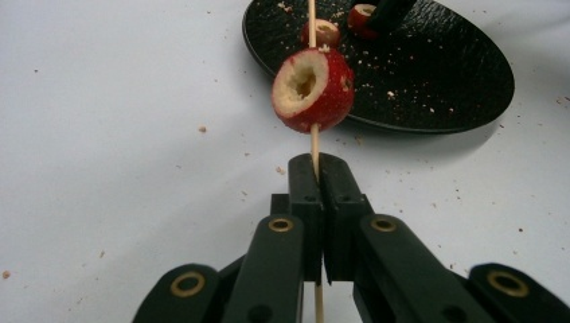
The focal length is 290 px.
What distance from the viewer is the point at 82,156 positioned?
0.156 m

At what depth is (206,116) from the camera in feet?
0.604

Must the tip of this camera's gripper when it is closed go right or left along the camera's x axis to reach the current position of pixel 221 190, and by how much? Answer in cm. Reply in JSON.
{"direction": "left", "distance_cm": 4.3}

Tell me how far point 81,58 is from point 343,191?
21.7 cm

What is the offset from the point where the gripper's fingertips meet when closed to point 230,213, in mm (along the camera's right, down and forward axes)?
(-37, 18, 32)

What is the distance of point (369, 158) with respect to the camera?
179 millimetres

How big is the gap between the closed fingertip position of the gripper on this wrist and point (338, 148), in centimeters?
7.2

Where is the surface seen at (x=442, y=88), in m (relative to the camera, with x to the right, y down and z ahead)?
(0.117, -0.054, 0.215)

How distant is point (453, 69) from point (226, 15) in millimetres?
199

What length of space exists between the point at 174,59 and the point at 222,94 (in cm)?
5.3

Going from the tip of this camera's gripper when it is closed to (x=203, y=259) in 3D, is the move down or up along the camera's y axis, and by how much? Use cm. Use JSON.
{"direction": "down", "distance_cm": 3.6}

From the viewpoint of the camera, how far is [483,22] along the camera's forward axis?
1.051 ft

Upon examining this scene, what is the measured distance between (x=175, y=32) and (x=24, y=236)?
17.7cm

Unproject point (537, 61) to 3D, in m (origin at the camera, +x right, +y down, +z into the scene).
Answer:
(0.244, -0.097, 0.281)

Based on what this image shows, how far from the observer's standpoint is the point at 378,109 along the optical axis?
0.184 metres

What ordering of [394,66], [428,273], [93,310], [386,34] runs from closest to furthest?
[428,273] → [93,310] → [394,66] → [386,34]

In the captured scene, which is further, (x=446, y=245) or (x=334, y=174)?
(x=446, y=245)

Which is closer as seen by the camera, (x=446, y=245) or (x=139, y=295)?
(x=139, y=295)

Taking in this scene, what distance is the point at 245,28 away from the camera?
0.208m

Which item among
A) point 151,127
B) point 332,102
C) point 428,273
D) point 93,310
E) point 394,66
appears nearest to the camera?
point 428,273

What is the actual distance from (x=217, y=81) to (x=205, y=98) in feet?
0.065

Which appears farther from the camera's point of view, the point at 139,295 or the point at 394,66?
the point at 394,66

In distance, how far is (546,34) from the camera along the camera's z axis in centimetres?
31.9

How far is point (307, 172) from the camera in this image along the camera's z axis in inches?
3.68

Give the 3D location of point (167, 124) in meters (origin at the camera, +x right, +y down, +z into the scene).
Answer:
(-0.071, -0.023, 0.176)

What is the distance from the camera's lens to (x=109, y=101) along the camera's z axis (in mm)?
182
